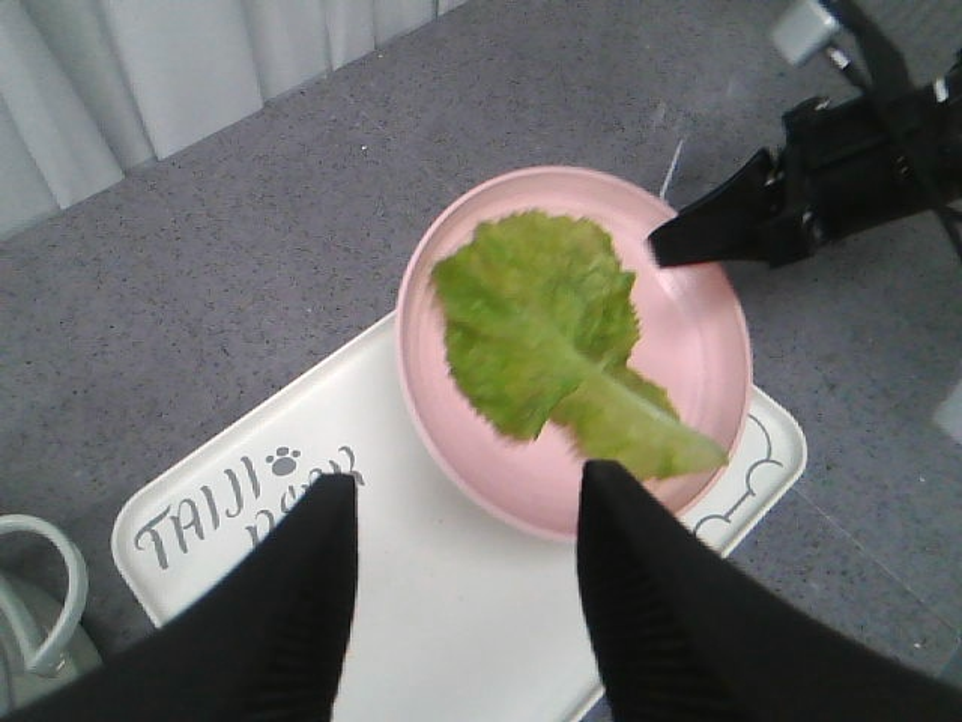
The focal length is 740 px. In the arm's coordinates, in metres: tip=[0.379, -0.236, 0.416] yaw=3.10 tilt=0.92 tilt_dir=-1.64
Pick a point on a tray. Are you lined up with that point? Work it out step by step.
Tray: at (469, 632)
Going straight down, the gripper lands at: (427, 699)
Offset right in the image: about 0.023 m
Offset up in the image: about 0.034 m
Image right, in the arm's axes = (cos(yaw), sin(yaw)) = (cos(3.10), sin(3.10)) = (-0.999, 0.042)
Image up, in the arm's axes = (-sin(yaw), cos(yaw)) = (-0.042, -0.999)
Move = offset right * image right + offset up * image up = 0.023 * (-0.999, 0.042) + 0.034 * (-0.042, -0.999) = (-0.024, -0.033) m
New position = tip + move = (0.379, -0.236) + (-0.024, -0.033) = (0.355, -0.269) m
Distance to move = sqrt((-0.024)^2 + (-0.033)^2) = 0.041 m
Lined up (within 0.02 m)? 0.041 >= 0.02, so no
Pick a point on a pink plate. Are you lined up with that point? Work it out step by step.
Pink plate: at (693, 349)
Going straight down, the gripper lands at: (427, 699)
Offset right in the image: about 0.150 m
Offset up in the image: about 0.176 m
Image right, in the arm's axes = (cos(yaw), sin(yaw)) = (cos(3.10), sin(3.10)) = (-0.999, 0.042)
Image up, in the arm's axes = (-sin(yaw), cos(yaw)) = (-0.042, -0.999)
Move = offset right * image right + offset up * image up = 0.150 * (-0.999, 0.042) + 0.176 * (-0.042, -0.999) = (-0.157, -0.170) m
New position = tip + move = (0.379, -0.236) + (-0.157, -0.170) = (0.222, -0.406) m
Distance to move = sqrt((-0.157)^2 + (-0.170)^2) = 0.231 m
Lined up (within 0.02 m)? 0.231 >= 0.02, so no
